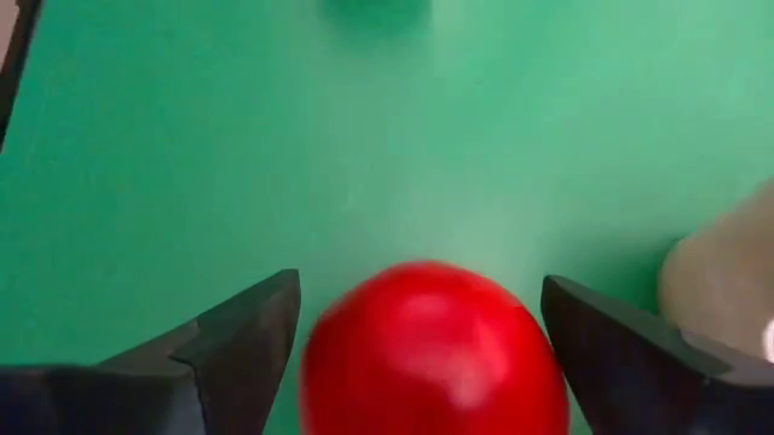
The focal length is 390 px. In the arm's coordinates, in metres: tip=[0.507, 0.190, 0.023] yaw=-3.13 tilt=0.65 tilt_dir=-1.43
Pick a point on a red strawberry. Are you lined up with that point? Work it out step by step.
Red strawberry: at (432, 351)
Spot straight below the gripper: (426, 287)
Error right in the image ≈ 0.001 m
Error up in the image ≈ -0.016 m
Image right, in the arm's axes = (cos(yaw), sin(yaw)) = (cos(-3.13), sin(-3.13)) = (-1.000, -0.012)
Image up, in the arm's axes = (-sin(yaw), cos(yaw)) = (0.012, -1.000)
Move = error right × image right + error up × image up = 0.001 × (-1.000, -0.012) + (-0.016) × (0.012, -1.000) = (-0.001, 0.016) m
Target = tip + move = (0.507, 0.190) + (-0.001, 0.016) = (0.506, 0.206) m
Distance to move = √((-0.001)² + 0.016²) = 0.016 m
Lined up (within 0.02 m)? 0.016 < 0.02, so yes
